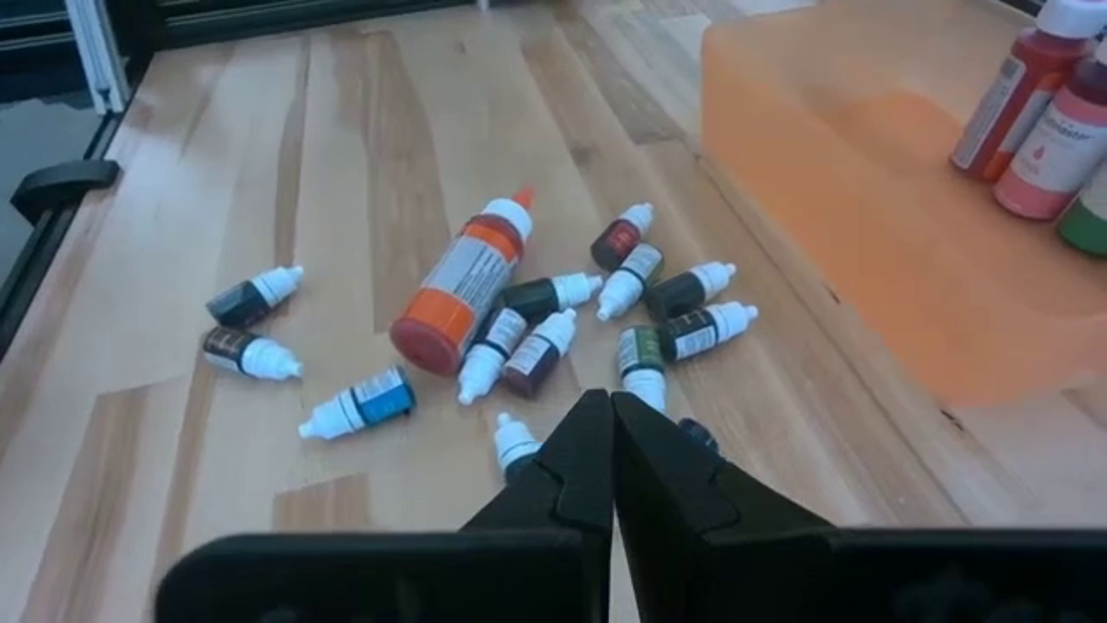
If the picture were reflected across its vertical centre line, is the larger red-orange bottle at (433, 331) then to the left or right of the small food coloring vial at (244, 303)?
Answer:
left
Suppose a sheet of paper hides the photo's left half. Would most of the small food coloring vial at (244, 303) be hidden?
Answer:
yes
